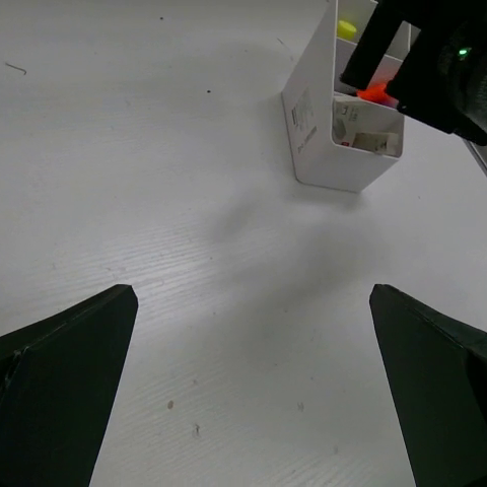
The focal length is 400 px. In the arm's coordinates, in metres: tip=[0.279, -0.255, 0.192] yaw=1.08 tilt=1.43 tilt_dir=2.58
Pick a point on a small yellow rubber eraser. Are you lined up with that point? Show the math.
Small yellow rubber eraser: at (347, 30)
Where the gripper would land if lowered straight down: (160, 384)
Offset right in the image ≈ 0.128 m
Offset up in the image ≈ 0.344 m
Image right, in the arm's axes = (cos(yaw), sin(yaw)) = (cos(1.08), sin(1.08)) = (0.471, 0.882)
Image up, in the arm's axes = (-sin(yaw), cos(yaw)) = (-0.882, 0.471)
Move = offset right · image right + offset up · image up = 0.128 · (0.471, 0.882) + 0.344 · (-0.882, 0.471) = (-0.243, 0.275) m
New position = tip + move = (0.279, -0.255) + (-0.243, 0.275) = (0.036, 0.020) m
Length of the move = √((-0.243)² + 0.275²) = 0.367 m
Lined up (within 0.02 m)? 0.367 ≥ 0.02, so no
